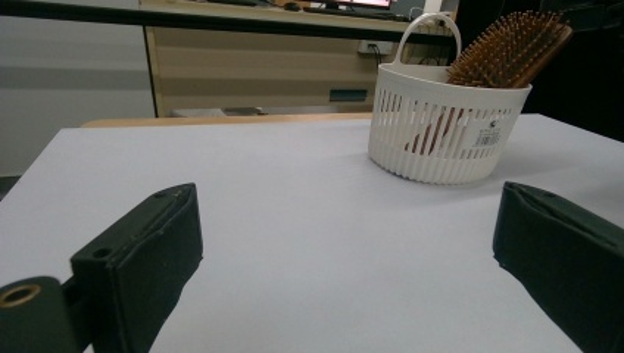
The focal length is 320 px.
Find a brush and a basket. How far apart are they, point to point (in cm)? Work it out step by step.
Brush: at (508, 47), depth ≈ 34.2 cm
Basket: at (442, 125), depth ≈ 29.2 cm
Difference in the image plane ≈ 13.1 cm
Depth difference = 34.2 - 29.2 = 5.0 cm
Total distance = √(difference in the image plane² + depth difference²) = √(13.1² + 5.0²) = 14.0 cm
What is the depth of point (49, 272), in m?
0.18
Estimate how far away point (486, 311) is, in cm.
18.8
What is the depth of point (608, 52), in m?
0.95
